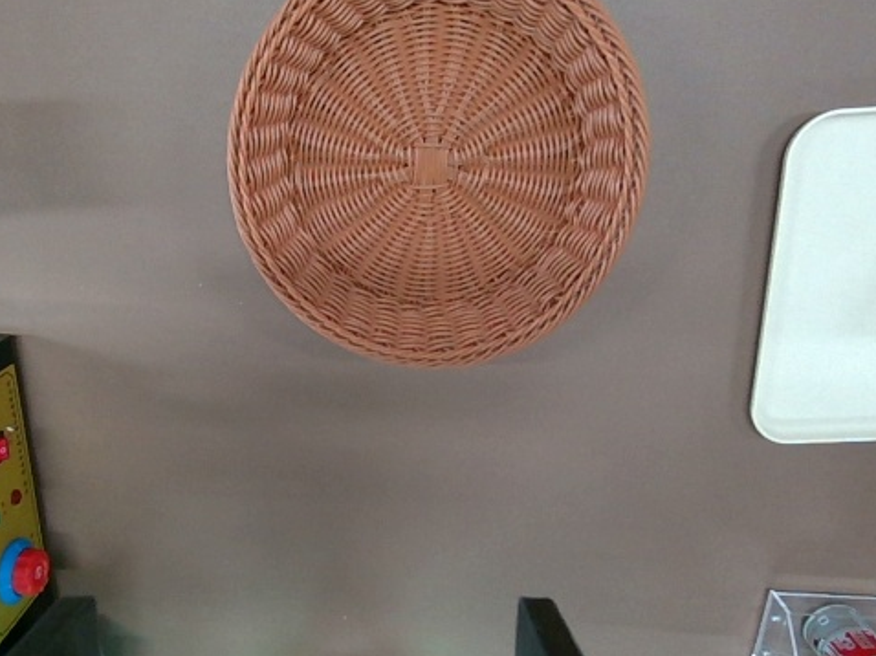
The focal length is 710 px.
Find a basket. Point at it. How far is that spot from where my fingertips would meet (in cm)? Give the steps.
Where the fingertips would meet: at (313, 609), depth: about 16.3 cm
Basket: at (437, 153), depth: about 53.5 cm
Ahead = object depth - fingertip depth = 53.5 - 16.3 = 37.2 cm
Right of the fingertips: about 6.6 cm
Down from the fingertips: about -22.5 cm
Straight-line distance = sqrt(ahead^2 + right^2 + down^2) = sqrt(37.2^2 + 6.6^2 + (-22.5)^2) = 44.0 cm
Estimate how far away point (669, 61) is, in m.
0.51
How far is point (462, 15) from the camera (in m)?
0.50
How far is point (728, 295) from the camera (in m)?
0.57
